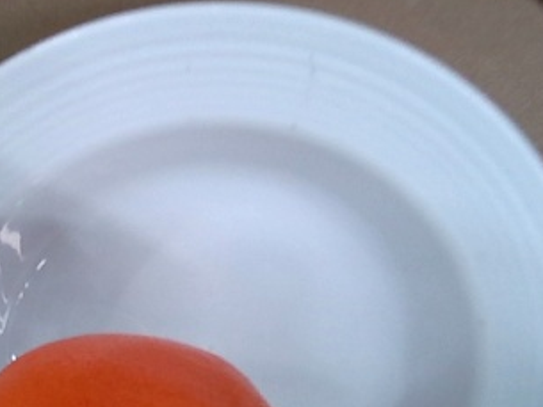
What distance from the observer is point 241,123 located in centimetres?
19.5

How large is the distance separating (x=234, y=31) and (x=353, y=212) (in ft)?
0.21

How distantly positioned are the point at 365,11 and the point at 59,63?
0.09 meters

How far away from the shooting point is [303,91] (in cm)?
19.1

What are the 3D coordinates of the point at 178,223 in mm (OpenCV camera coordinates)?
(-28, 6, 208)

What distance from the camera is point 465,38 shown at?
213 millimetres

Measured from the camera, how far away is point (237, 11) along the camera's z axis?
181 mm

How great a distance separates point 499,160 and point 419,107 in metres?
0.03

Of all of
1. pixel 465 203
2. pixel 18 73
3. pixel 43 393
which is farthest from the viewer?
pixel 465 203

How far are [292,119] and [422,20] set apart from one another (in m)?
0.05

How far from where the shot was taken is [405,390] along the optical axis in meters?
0.23

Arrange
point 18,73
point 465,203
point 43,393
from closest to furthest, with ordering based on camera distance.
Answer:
point 43,393 < point 18,73 < point 465,203

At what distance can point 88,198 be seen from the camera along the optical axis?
0.652 feet

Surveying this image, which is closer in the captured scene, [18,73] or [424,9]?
[18,73]

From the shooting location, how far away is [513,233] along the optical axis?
0.21 meters

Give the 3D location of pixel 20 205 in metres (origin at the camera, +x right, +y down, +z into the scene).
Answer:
(-0.073, 0.000, 0.193)

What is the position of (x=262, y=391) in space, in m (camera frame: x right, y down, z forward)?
(-0.003, 0.062, 0.227)

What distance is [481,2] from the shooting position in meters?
0.21

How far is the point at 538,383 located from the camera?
220mm

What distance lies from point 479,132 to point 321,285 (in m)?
0.07

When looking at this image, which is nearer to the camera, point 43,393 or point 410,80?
point 43,393

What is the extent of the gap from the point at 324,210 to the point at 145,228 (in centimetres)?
5.4

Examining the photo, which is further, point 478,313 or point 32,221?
point 478,313
